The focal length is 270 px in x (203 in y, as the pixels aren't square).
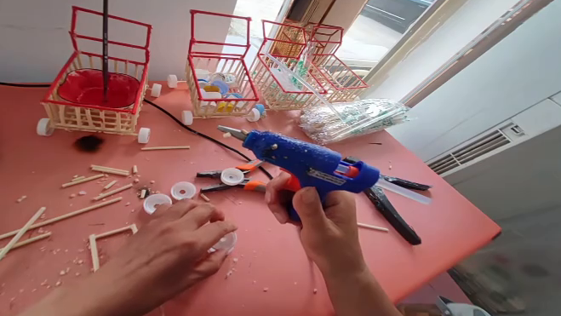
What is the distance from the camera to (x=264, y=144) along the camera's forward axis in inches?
7.50

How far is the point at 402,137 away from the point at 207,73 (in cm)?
51.0

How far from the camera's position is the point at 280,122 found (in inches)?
20.92

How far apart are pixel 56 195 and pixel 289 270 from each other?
0.962ft

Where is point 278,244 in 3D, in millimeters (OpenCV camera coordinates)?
(-5, 141, 351)

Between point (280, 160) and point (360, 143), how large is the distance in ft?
1.355

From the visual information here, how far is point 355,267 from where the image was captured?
0.253 m

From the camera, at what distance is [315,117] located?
47.9 cm

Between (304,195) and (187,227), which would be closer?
(304,195)

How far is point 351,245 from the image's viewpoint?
246 mm

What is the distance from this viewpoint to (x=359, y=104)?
1.791 ft

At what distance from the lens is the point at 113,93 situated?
0.358 meters

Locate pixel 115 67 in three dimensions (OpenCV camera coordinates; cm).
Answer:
(-25.7, -18.6, 38.4)

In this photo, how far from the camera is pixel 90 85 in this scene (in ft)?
1.152

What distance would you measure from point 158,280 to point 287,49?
0.661 meters

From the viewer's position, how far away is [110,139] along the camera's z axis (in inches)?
14.47

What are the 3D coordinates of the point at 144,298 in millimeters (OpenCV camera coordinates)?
(-104, 141, 207)

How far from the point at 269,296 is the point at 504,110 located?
56.4 centimetres

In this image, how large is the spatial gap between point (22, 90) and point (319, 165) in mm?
452
